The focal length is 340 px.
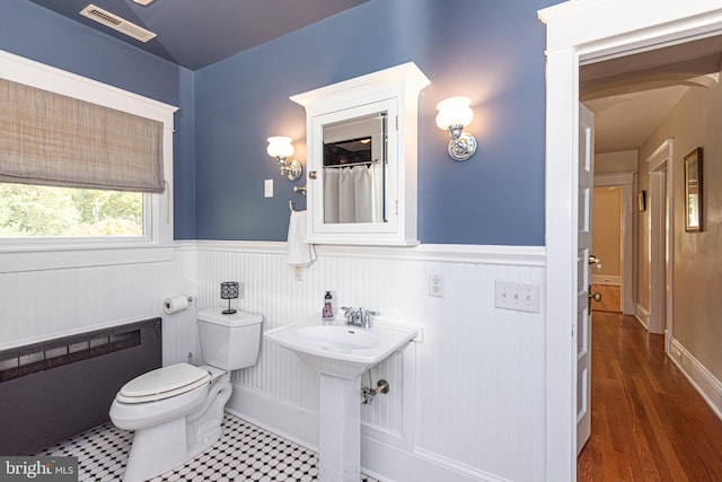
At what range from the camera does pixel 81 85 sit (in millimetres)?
2090

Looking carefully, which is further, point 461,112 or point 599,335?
point 599,335

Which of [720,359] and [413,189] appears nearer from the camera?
[413,189]

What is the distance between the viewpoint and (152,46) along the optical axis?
2.36 metres

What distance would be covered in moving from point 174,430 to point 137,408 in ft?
0.99

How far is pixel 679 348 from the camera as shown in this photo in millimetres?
3225

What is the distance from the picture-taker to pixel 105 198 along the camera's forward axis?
2299mm

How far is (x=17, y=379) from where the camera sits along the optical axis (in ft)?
6.03

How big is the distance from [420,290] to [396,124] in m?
0.83

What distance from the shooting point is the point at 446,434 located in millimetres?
1669

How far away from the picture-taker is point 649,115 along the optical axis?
12.1 feet

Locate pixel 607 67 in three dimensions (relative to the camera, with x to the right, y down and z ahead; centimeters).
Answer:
(129, -91, 180)

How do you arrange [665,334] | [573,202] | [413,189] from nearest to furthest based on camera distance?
[573,202]
[413,189]
[665,334]

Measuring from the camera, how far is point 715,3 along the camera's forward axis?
44.9 inches

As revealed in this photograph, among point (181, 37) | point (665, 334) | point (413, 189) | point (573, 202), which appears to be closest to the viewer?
point (573, 202)

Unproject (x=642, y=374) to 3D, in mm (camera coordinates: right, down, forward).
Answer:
(2519, 1191, 3068)

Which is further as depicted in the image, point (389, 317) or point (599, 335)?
point (599, 335)

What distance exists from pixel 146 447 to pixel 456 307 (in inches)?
70.5

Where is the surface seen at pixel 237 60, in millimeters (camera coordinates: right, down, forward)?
(-894, -1306, 2480)

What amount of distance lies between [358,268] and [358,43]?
4.16 ft

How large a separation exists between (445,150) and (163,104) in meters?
2.11

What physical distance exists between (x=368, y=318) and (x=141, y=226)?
1.85 metres

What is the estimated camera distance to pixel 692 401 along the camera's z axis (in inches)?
101
